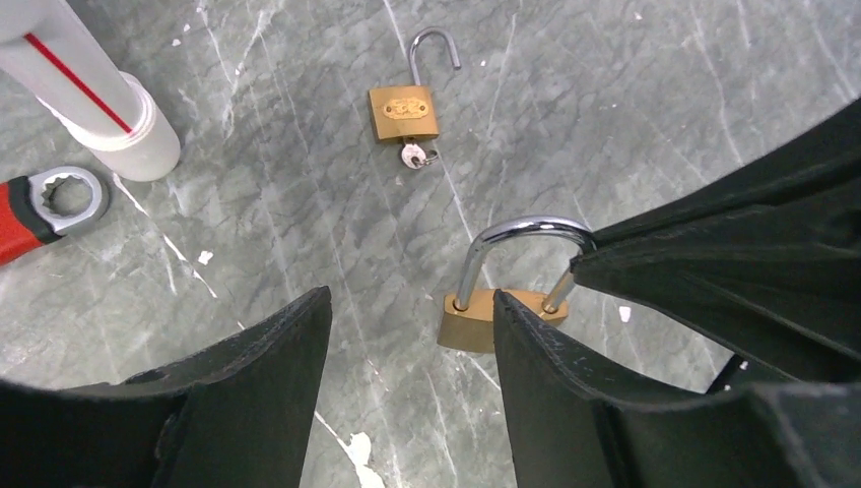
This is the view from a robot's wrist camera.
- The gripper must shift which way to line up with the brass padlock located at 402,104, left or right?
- Left
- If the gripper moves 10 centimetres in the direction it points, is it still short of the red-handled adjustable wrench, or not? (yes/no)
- No
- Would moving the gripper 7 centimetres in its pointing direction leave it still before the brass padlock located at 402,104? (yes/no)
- Yes
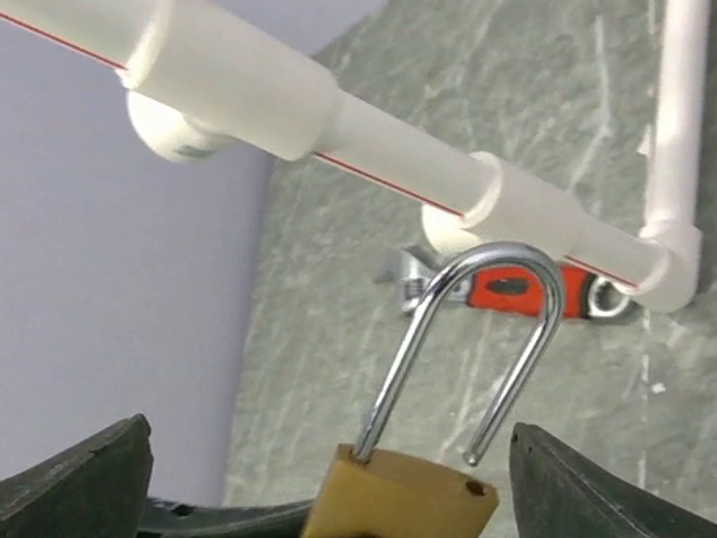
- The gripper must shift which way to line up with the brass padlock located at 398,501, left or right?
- Right
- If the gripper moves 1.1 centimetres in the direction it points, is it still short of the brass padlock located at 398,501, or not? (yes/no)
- Yes
